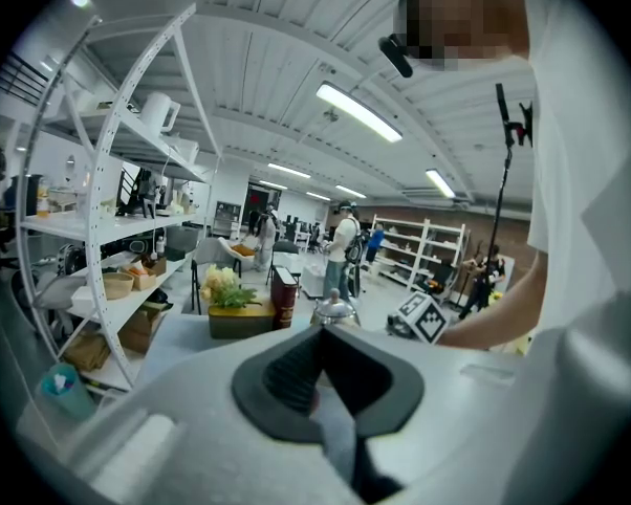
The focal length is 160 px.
between the spot at pixel <235, 147> and the spot at pixel <303, 124> which is further from camera
(A) the spot at pixel <303, 124>
(B) the spot at pixel <235, 147>
(B) the spot at pixel <235, 147>
Need depth of the spot at pixel <344, 119> from the camera.
(A) 198 centimetres
(B) 395 centimetres
(C) 788 centimetres
(A) 198 centimetres
Is the spot at pixel <442, 224> more in the foreground than the spot at pixel <248, 315>?
(A) No
(B) Yes
(A) No
Distance, the spot at pixel <426, 156> to the spot at pixel <248, 315>?
(A) 345 centimetres
(B) 188 centimetres
(A) 345 centimetres
does the spot at pixel <296, 226> exceed 200 centimetres in distance from the camera
(A) Yes
(B) No
(A) Yes
I'd like the distance from the camera to the spot at pixel <426, 156>.
(A) 224 centimetres
(B) 960 centimetres
(C) 464 centimetres
(A) 224 centimetres
